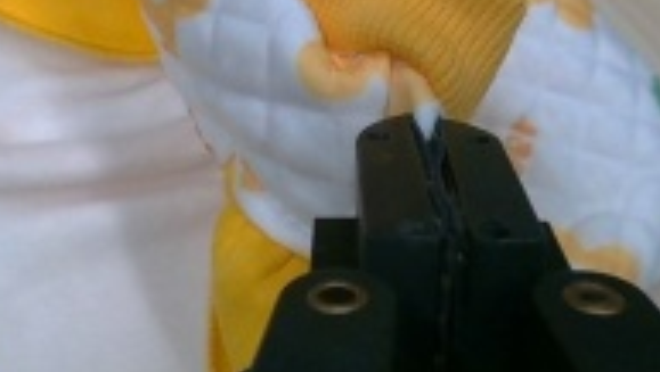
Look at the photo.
In this picture, how far from the camera is the spot at pixel (528, 240), in centimeters? 7.6 centimeters
distance from camera to the garment at (353, 66), in centimeters? 9.9 centimeters
Of the two, the spot at pixel (165, 244) and the spot at pixel (330, 360), which one is farther back? the spot at pixel (165, 244)
